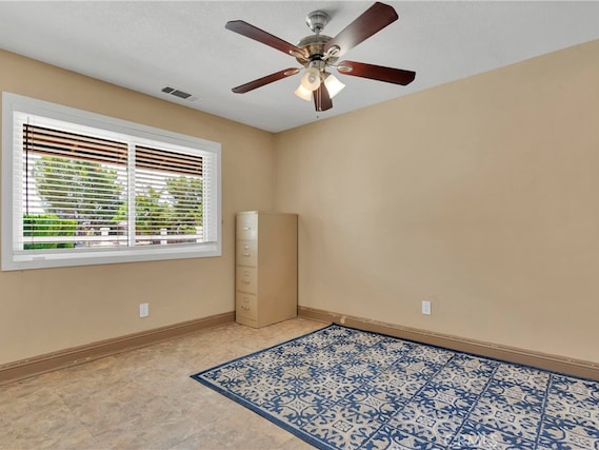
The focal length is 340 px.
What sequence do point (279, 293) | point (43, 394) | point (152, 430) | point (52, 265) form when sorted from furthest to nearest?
1. point (279, 293)
2. point (52, 265)
3. point (43, 394)
4. point (152, 430)

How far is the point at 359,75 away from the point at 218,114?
7.23ft

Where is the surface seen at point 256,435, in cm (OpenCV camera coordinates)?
(-23, 114, 184)

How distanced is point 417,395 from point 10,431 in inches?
94.7

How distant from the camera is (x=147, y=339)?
3.25m

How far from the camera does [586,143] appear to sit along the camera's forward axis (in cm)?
250

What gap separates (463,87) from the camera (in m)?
3.04

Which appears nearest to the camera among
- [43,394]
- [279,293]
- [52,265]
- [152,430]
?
[152,430]

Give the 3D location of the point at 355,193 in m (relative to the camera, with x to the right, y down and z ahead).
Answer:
(0.62, -0.35, 3.81)

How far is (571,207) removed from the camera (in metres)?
2.55

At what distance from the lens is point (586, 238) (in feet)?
8.20

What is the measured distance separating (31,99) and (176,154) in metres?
1.30

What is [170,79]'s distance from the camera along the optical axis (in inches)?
117

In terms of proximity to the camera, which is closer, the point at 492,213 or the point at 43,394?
the point at 43,394

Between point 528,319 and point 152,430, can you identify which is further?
point 528,319

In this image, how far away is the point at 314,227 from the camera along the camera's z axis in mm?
4194

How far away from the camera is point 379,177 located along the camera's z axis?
362 centimetres

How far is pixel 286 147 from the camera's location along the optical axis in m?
4.51

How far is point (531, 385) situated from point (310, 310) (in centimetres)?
233

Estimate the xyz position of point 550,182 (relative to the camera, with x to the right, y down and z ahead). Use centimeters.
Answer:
(192, -32, 263)

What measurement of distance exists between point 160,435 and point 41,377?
1362 millimetres

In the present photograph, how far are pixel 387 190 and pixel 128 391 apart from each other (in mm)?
2857

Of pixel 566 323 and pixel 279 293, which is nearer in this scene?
pixel 566 323
